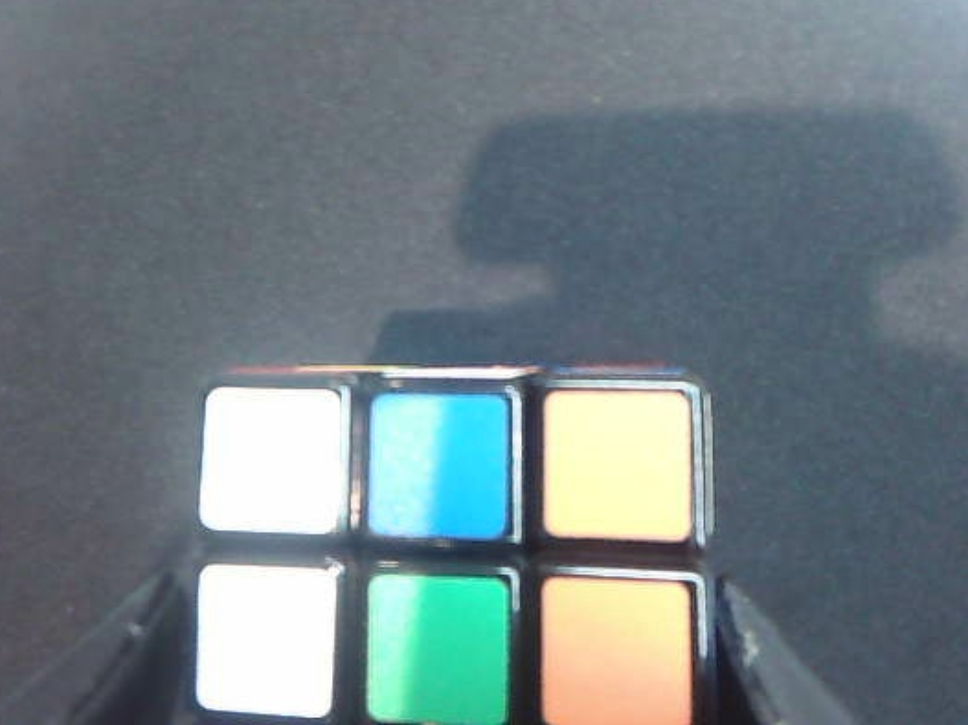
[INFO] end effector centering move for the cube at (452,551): Right: 0 centimetres / up: 1 centimetre
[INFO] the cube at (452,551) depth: 9 centimetres
